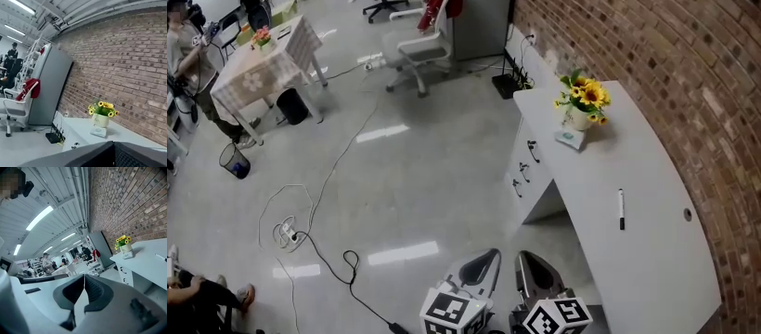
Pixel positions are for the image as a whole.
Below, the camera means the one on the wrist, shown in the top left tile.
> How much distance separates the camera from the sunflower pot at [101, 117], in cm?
61.6
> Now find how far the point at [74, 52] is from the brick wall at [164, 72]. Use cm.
192.3
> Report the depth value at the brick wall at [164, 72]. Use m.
0.758
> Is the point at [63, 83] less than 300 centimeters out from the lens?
yes
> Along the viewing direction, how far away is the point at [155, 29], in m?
0.950
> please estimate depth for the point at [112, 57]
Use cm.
135.0
